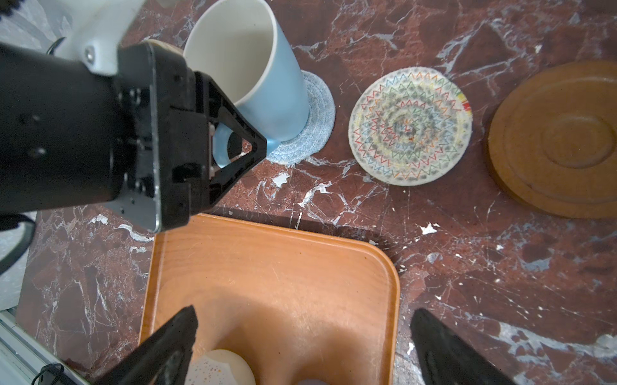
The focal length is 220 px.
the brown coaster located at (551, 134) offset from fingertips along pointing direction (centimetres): 10.4
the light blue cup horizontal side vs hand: left
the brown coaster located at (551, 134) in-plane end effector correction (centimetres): 19.5 right and 5.1 up
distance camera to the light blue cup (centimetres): 14.9
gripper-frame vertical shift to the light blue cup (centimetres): 8.2 up
